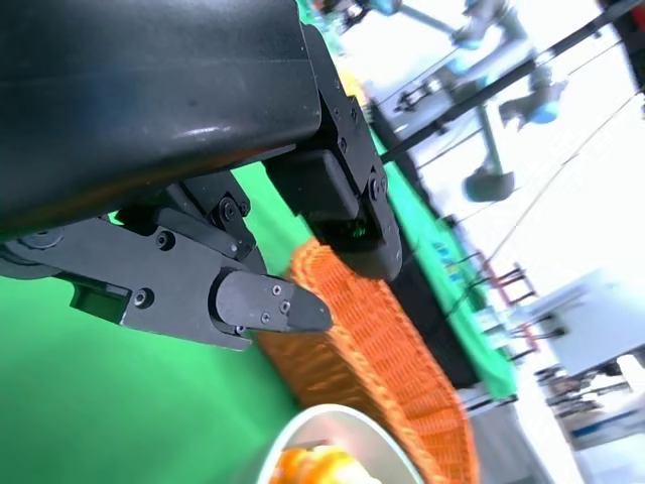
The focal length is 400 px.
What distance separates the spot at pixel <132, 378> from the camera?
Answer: Roughly 249 mm
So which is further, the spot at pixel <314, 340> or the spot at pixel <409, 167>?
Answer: The spot at pixel <409, 167>
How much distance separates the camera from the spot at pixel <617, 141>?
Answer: Roughly 1763 mm
